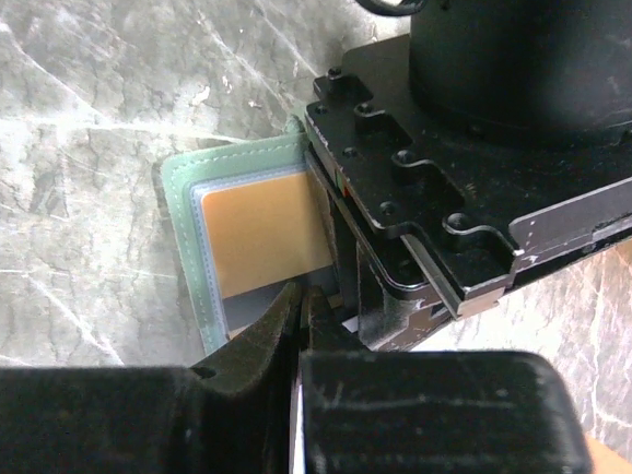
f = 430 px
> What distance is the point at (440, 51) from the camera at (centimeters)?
8.5
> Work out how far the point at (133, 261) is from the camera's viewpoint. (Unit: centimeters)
13.4
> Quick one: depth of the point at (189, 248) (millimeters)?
140
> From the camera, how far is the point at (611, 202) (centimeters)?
8.0
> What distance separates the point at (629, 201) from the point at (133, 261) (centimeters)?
12.9
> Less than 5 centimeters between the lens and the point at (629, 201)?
No.
